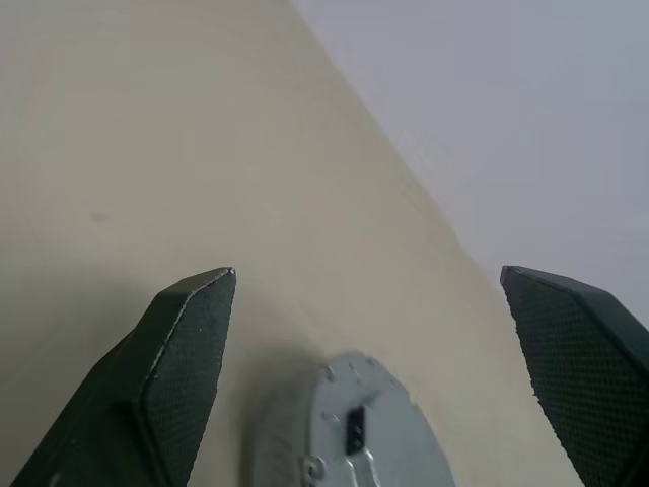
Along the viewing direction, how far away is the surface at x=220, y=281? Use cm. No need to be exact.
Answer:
9 centimeters
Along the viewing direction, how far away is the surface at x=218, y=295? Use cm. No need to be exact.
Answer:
9 centimeters
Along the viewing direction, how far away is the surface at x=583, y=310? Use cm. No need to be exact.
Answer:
7 centimeters
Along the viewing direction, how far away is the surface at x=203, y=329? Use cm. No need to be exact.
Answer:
8 centimeters
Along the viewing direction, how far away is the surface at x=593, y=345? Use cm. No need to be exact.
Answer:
7 centimeters
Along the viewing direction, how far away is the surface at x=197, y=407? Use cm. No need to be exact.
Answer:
7 centimeters
